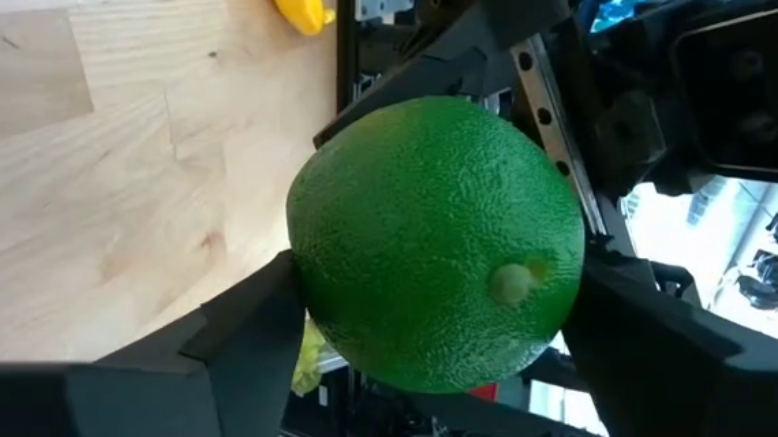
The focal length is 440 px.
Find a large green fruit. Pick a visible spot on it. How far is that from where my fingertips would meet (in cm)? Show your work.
Where the fingertips would meet: at (425, 273), depth ≈ 11.0 cm
Large green fruit: at (433, 213), depth ≈ 7.8 cm
Forward = object depth - fingertip depth = 7.8 - 11.0 = -3.2 cm
Right of the fingertips ≈ -0.1 cm
Down from the fingertips ≈ -1.6 cm
Total distance = √(forward² + right² + down²) = √((-3.2)² + (-0.1)² + (-1.6)²) = 3.6 cm
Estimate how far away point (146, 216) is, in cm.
25.8
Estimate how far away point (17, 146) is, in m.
0.18
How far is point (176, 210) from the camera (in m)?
0.28
